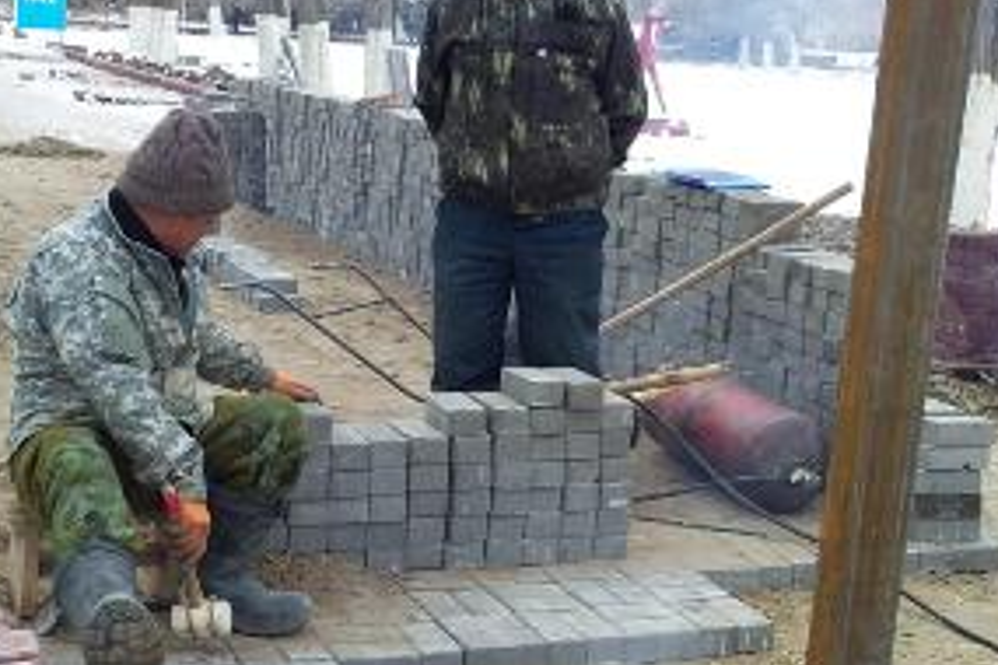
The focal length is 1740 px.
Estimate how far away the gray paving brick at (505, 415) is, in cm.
509.0
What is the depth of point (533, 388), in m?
5.12
